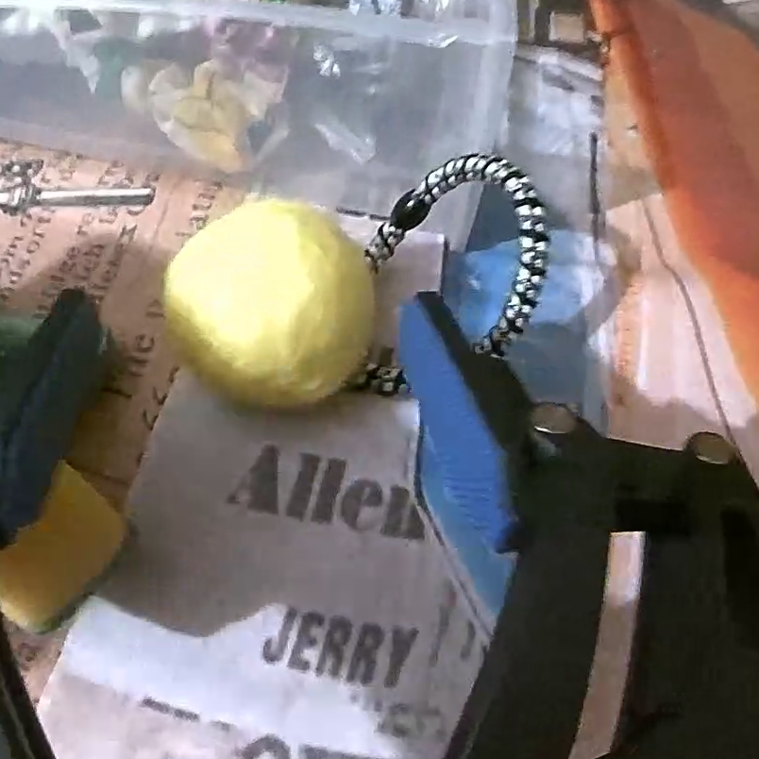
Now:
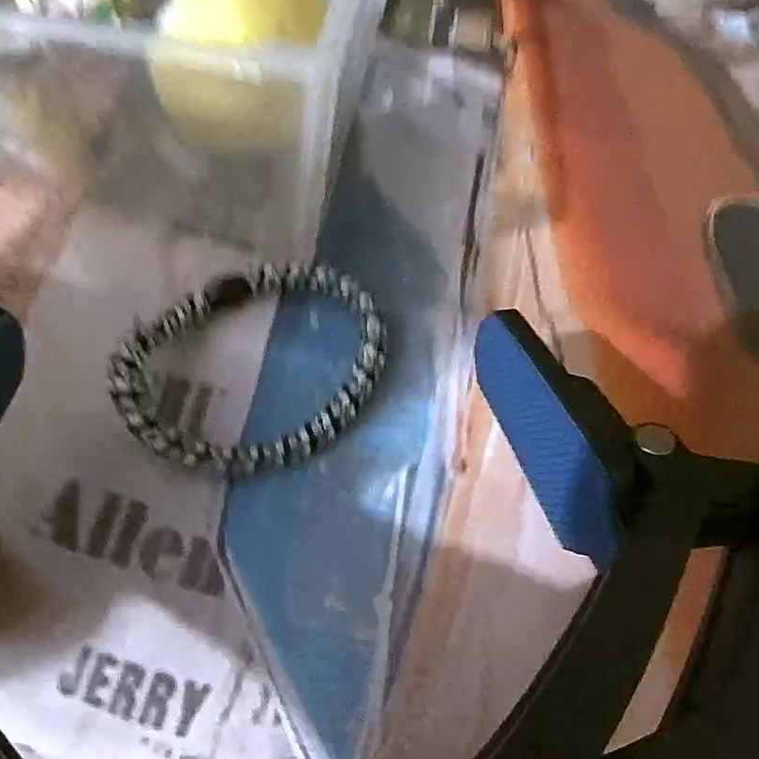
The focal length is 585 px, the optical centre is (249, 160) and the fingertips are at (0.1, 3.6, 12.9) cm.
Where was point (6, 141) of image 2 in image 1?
[164, 134]
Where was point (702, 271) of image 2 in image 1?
out of view
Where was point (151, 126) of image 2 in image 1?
[315, 111]
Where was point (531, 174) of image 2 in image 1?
[637, 148]
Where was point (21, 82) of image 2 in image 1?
[186, 66]
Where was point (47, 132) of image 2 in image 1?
[210, 119]
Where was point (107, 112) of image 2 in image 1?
[271, 98]
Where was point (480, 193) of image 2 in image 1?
[597, 167]
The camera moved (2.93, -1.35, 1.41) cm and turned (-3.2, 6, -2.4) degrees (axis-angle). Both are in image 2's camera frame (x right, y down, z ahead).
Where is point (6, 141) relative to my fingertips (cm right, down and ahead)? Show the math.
Match in image 1: (164, 134)
Lens distortion: too large to triangulate
Depth by eye ~ 16.6 cm
Right of the camera ~ -7.4 cm
Down from the camera ~ -0.6 cm
From the fingertips = (right, down, depth) - fingertips = (-7.4, -0.6, 16.6) - (0.1, 3.6, 12.9) = (-7.5, -4.2, 3.7) cm
Is that point where the fingertips would close? no
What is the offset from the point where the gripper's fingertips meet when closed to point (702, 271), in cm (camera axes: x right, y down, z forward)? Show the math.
Match in image 1: out of view, so can't triangulate
Depth by eye ~ 14.8 cm
Right of the camera ~ 15.0 cm
Down from the camera ~ 3.7 cm
From the fingertips = (right, down, depth) - fingertips = (15.0, 3.7, 14.8) - (0.1, 3.6, 12.9) = (14.9, 0.1, 1.9) cm
Is that point where the fingertips would close? no
